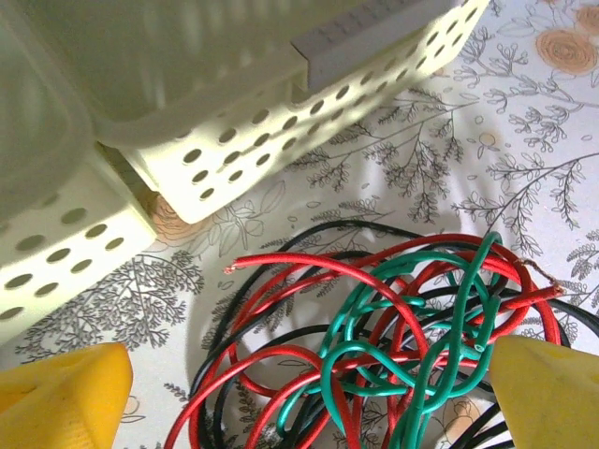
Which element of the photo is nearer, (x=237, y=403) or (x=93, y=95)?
(x=237, y=403)

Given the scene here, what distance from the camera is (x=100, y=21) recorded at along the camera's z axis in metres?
0.22

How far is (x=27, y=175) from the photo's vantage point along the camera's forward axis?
8.9 cm

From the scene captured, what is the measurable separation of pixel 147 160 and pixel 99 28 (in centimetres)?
16.5

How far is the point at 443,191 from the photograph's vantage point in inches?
7.47

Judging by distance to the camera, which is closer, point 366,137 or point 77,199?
point 77,199

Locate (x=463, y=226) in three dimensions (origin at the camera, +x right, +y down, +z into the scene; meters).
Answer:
(0.081, 0.001, 0.182)

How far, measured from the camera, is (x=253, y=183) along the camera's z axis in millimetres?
179

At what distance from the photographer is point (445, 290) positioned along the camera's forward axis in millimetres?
139

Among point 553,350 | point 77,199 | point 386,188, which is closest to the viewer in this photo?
point 553,350

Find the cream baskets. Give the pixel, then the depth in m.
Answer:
(281, 140), 0.162 m

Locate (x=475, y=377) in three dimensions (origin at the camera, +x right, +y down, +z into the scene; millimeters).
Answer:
(54, 47, 113)

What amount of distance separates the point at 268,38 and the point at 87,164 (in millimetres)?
165

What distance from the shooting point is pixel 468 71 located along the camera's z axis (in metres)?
0.22

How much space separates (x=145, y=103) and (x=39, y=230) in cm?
11.3

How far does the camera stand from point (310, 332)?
0.16 meters

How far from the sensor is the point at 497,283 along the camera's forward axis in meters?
0.13

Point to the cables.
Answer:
(393, 318)

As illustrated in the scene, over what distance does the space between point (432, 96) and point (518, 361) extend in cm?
17.2

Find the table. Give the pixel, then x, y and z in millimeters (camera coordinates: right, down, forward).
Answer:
[524,122], at (128, -60, 209)
